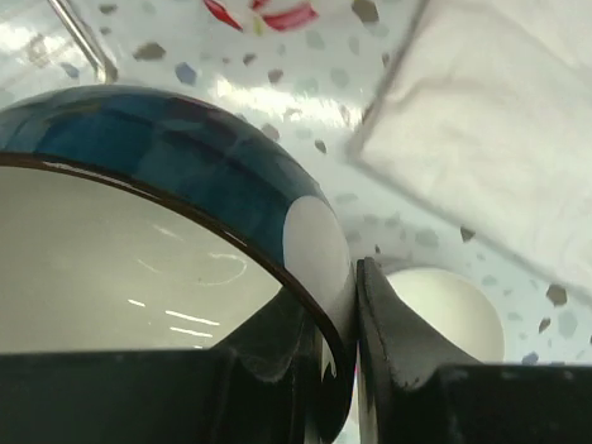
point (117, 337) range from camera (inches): 6.8
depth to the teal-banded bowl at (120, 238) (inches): 6.4
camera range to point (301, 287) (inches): 3.7
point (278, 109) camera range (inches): 13.4
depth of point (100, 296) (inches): 6.7
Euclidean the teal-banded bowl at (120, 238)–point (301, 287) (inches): 3.5
